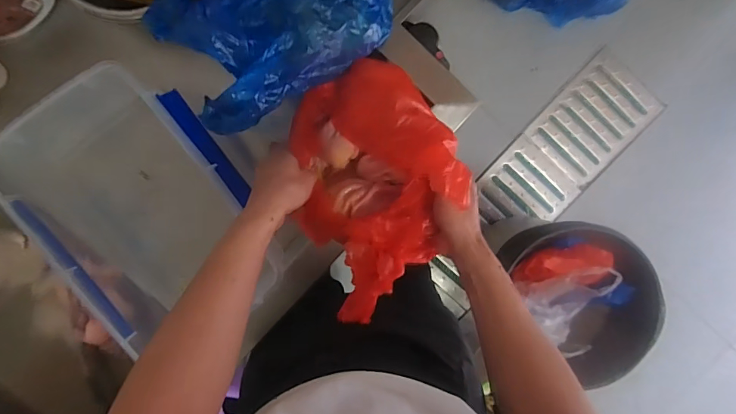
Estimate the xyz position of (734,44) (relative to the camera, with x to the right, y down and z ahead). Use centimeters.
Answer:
(127.4, -56.6, 144.6)

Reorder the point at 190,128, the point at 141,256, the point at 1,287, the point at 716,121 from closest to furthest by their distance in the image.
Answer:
the point at 190,128
the point at 141,256
the point at 1,287
the point at 716,121

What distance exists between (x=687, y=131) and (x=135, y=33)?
1750mm

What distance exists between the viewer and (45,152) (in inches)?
23.40

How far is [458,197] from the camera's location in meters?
0.51

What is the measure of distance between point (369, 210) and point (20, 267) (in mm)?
767

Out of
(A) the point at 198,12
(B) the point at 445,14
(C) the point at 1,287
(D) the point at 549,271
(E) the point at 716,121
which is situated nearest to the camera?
(A) the point at 198,12

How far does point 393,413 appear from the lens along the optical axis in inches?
16.23

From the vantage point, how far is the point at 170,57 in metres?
0.64

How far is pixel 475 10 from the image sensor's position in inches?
51.14

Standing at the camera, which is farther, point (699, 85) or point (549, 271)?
point (699, 85)

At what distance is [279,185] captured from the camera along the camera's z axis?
19.42 inches

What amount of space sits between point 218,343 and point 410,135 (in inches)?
12.80

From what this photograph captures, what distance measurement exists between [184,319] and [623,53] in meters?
1.83

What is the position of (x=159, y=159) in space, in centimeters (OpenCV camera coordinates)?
(-32.4, -7.5, 67.4)

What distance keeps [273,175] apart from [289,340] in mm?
273

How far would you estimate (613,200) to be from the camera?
1575mm

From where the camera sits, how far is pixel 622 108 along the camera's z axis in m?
1.42

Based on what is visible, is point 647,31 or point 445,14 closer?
point 445,14

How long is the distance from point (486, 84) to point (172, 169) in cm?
103.4

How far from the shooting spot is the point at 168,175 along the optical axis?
69.1 centimetres

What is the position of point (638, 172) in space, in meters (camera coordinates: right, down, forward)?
(0.988, -0.129, 1.549)

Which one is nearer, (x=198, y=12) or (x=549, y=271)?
(x=198, y=12)
